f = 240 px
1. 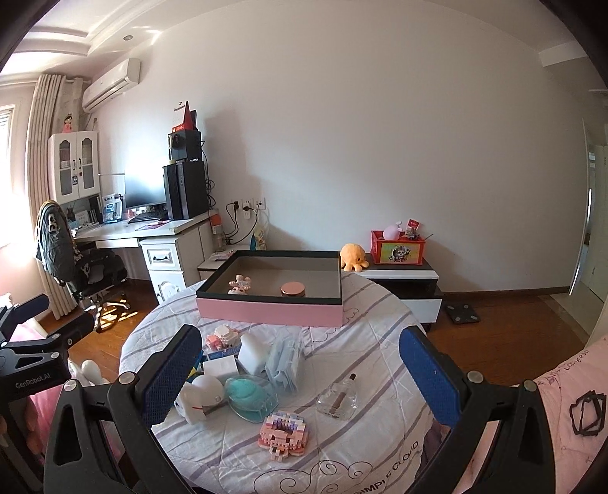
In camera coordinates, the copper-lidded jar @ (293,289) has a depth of 43 centimeters.
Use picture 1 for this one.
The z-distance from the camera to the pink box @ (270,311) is 41 centimeters.
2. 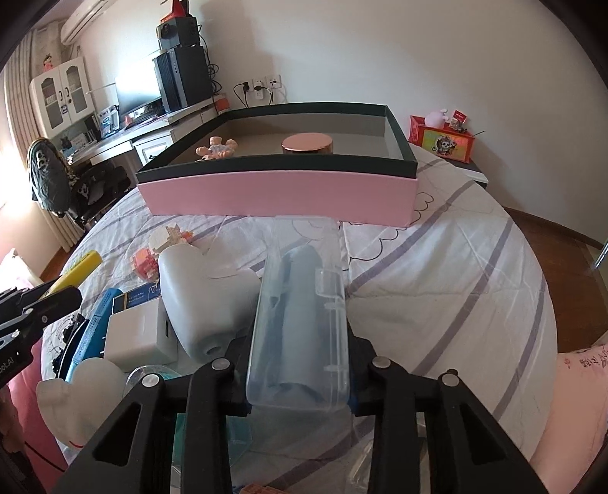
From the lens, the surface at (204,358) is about 10 centimeters away.
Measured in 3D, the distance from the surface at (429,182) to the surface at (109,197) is 191 centimeters.
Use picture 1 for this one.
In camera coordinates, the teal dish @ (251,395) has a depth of 24 centimeters.
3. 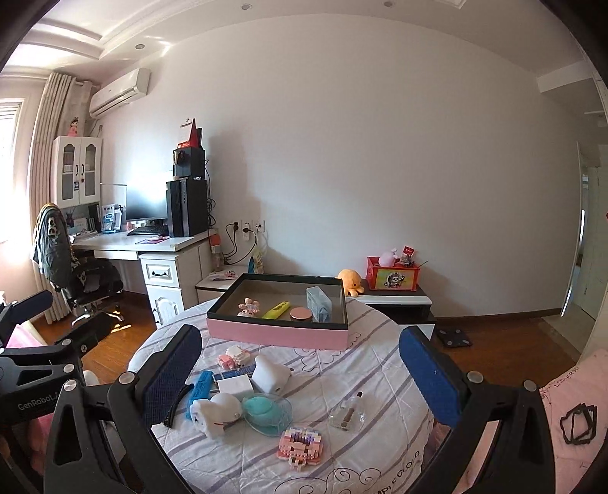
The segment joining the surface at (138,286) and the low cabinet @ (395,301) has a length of 233 centimeters.
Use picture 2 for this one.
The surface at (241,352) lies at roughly 8 centimeters from the camera.
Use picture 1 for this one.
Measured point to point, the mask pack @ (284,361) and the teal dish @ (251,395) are 6 centimeters apart.
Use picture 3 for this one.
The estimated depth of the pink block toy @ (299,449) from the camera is 19 centimeters.
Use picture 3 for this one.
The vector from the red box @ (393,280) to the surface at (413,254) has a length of 32 centimeters.
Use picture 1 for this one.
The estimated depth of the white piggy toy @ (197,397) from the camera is 21 centimeters.
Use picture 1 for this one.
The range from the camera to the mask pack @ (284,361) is 27 centimeters.
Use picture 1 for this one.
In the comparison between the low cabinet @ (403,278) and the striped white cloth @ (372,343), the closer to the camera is the striped white cloth.
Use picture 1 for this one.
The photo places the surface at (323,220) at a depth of 161 centimeters.
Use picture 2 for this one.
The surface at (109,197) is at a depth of 128 centimeters.
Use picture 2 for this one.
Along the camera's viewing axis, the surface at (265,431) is 9 centimeters out.
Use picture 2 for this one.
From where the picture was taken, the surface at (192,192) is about 21 centimeters away.
